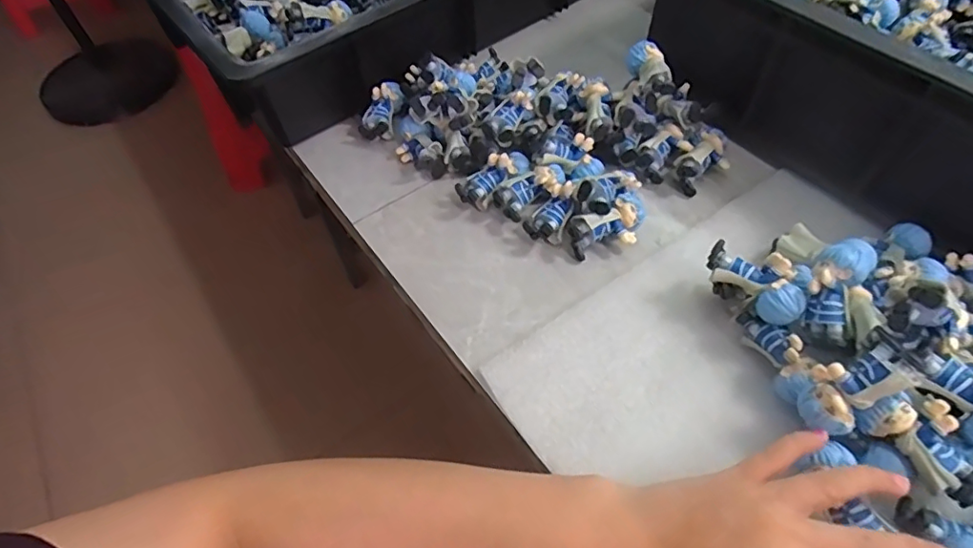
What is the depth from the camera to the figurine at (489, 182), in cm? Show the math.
Edge pixels: (464, 202), (520, 152)
Physical span parallel to the image plane ≈ 5.9 cm
Span in the image = sqrt((520 - 464)^2 + (202 - 152)^2) = 75 px
Focal length ≈ 550 px
Depth = focal length * physical span / span in the image = 550 * 5.9 / 75 = 43.3 cm
